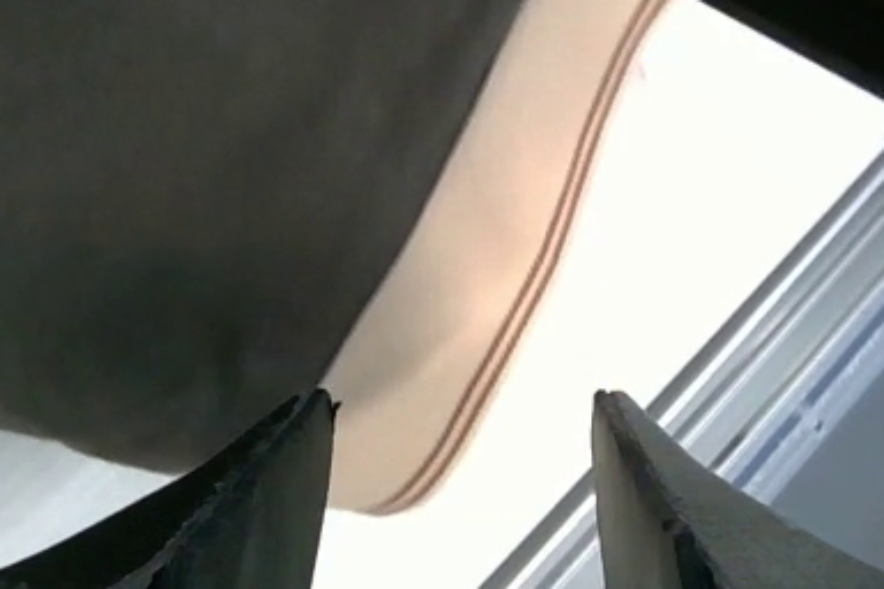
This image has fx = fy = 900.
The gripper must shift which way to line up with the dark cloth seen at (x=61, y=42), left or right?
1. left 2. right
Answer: 1
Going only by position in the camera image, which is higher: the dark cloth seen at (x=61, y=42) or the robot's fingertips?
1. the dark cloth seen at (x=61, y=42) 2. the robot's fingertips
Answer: 1
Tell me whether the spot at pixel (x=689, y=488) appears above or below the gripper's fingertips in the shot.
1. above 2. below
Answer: 2
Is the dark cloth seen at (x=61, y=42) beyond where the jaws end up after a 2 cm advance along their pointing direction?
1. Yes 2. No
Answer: 1
